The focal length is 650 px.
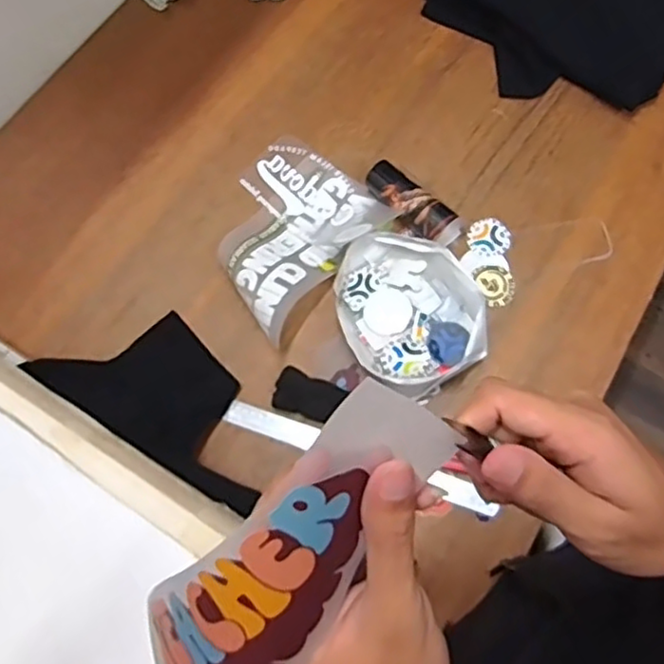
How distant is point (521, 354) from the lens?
0.794 meters

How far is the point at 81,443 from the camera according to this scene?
64.7 centimetres

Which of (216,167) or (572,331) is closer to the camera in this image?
(572,331)

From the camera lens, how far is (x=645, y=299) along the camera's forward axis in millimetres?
796

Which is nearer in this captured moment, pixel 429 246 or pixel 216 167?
pixel 429 246

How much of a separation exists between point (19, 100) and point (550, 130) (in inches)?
31.40

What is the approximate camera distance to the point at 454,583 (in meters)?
0.728

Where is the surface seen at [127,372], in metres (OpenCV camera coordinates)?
(-0.231, 0.043, 0.785)

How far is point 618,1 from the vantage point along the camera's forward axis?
828mm

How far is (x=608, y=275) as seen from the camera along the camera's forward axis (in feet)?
2.583

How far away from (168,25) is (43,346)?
51.8 centimetres

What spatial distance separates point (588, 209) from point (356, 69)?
1.308 ft

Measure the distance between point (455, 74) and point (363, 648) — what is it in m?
0.827

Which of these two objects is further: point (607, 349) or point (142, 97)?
point (142, 97)

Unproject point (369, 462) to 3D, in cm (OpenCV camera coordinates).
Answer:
(1.5, 4.8, 25.6)

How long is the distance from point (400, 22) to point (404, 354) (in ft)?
1.719

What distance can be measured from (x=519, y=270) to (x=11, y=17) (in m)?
0.823

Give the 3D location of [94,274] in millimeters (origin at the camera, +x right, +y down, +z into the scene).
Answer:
(-306, -79, 876)

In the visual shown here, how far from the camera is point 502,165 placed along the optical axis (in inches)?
33.75

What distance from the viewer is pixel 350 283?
0.819 metres

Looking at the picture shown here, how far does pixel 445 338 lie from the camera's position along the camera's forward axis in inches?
30.74

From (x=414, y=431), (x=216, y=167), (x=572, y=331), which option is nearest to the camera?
(x=414, y=431)

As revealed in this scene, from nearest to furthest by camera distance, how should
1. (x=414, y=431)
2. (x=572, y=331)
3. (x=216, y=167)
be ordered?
1. (x=414, y=431)
2. (x=572, y=331)
3. (x=216, y=167)
